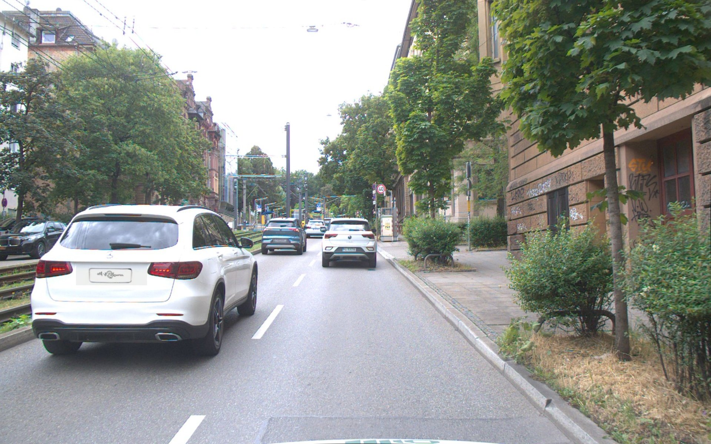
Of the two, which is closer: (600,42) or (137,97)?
(600,42)

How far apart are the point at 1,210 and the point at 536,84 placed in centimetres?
4931

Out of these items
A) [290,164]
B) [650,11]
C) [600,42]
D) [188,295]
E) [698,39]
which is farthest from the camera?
[290,164]

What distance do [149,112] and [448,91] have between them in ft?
104

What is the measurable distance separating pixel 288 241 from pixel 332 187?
3533 centimetres

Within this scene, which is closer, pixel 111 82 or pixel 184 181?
pixel 111 82

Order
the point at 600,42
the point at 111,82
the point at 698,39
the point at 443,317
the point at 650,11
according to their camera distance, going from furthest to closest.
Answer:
the point at 111,82
the point at 443,317
the point at 698,39
the point at 600,42
the point at 650,11

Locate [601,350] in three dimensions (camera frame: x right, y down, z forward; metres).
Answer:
(2.33, 1.22, 5.80)

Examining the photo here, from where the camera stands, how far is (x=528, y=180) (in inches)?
674

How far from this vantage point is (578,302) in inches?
236

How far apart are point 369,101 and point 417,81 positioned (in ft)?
78.0

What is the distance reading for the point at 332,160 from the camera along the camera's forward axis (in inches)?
2452

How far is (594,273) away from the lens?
578cm

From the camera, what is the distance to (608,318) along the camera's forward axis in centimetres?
625

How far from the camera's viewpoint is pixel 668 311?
3896 millimetres

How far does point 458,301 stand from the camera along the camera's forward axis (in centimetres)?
998

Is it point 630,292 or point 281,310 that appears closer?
point 630,292

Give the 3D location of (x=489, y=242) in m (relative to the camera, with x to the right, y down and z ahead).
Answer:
(5.26, 0.92, 24.49)

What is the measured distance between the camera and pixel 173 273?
5.42m

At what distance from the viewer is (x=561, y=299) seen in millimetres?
5855

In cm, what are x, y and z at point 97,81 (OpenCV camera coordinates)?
(-1801, -895, 4084)

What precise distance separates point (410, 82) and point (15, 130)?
2292 cm

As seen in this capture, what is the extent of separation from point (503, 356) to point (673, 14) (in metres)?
3.63
